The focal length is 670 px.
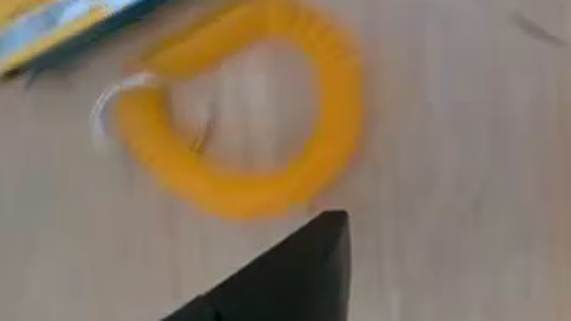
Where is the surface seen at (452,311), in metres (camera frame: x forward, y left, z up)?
(0.151, -0.038, -0.035)

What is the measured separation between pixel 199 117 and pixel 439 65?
0.056 metres

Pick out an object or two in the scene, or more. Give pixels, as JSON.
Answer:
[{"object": "yellow coiled ring", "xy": [245, 110]}]

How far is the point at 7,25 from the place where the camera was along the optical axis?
6.01 inches

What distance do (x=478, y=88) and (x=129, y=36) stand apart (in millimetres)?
80

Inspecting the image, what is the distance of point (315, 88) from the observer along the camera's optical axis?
0.152 meters

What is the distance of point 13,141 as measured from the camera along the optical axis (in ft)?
0.555

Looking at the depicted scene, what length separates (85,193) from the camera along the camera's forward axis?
0.167 m

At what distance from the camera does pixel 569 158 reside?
5.59 inches

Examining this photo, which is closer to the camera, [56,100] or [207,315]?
[207,315]

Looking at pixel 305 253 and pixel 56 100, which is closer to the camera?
pixel 305 253

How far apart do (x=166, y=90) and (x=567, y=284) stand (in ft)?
0.331

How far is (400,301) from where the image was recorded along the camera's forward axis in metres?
0.154

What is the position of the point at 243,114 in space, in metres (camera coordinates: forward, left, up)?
(0.157, 0.009, 0.010)

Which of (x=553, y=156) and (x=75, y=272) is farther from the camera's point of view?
(x=75, y=272)

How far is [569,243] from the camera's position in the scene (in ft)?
0.472

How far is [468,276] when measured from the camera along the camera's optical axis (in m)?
0.150
